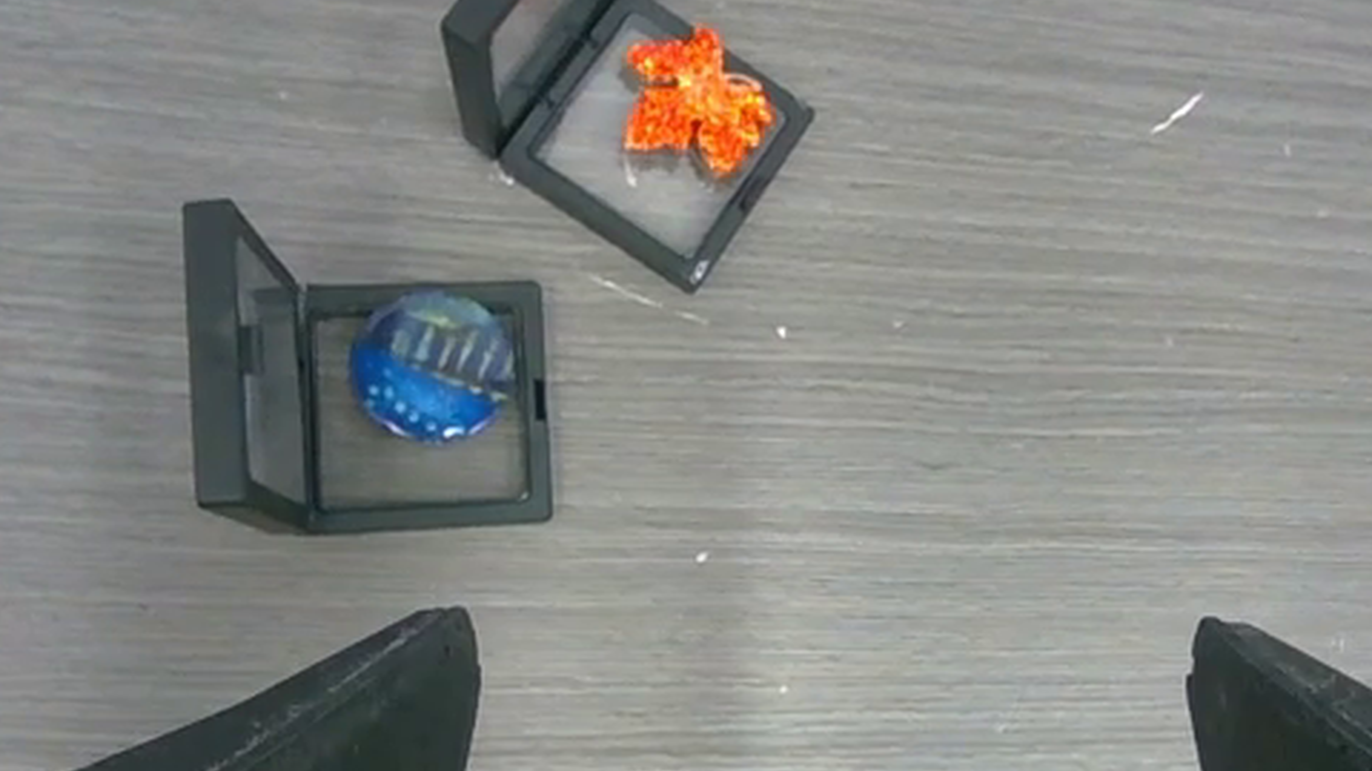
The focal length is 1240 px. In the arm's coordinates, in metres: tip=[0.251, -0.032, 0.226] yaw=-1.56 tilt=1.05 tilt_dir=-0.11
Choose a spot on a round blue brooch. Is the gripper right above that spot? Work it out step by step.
Round blue brooch: pixel (433, 362)
Spot straight below the gripper: (674, 667)
Offset right in the picture ≈ -0.069 m
Offset up in the picture ≈ 0.082 m
Picture right, in the arm's axes = (cos(yaw), sin(yaw)) = (cos(-1.56), sin(-1.56)) = (0.011, -1.000)
Picture up, in the arm's axes = (-sin(yaw), cos(yaw)) = (1.000, 0.011)
Move = offset right × picture right + offset up × picture up = -0.069 × (0.011, -1.000) + 0.082 × (1.000, 0.011) = (0.081, 0.070) m
Goal = tip + move = (0.251, -0.032) + (0.081, 0.070) = (0.332, 0.038) m
Distance to move = √(0.081² + 0.070²) = 0.107 m
Lined up (within 0.02 m)? 0.107 ≥ 0.02, so no
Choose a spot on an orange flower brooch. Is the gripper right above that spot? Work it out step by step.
Orange flower brooch: pixel (691, 96)
Spot straight below the gripper: (674, 667)
Offset right in the picture ≈ -0.001 m
Offset up in the picture ≈ 0.166 m
Picture right, in the arm's axes = (cos(yaw), sin(yaw)) = (cos(-1.56), sin(-1.56)) = (0.011, -1.000)
Picture up, in the arm's axes = (-sin(yaw), cos(yaw)) = (1.000, 0.011)
Move = offset right × picture right + offset up × picture up = -0.001 × (0.011, -1.000) + 0.166 × (1.000, 0.011) = (0.166, 0.003) m
Goal = tip + move = (0.251, -0.032) + (0.166, 0.003) = (0.417, -0.029) m
Distance to move = √(0.166² + 0.003²) = 0.166 m
Lined up (within 0.02 m)? 0.166 ≥ 0.02, so no
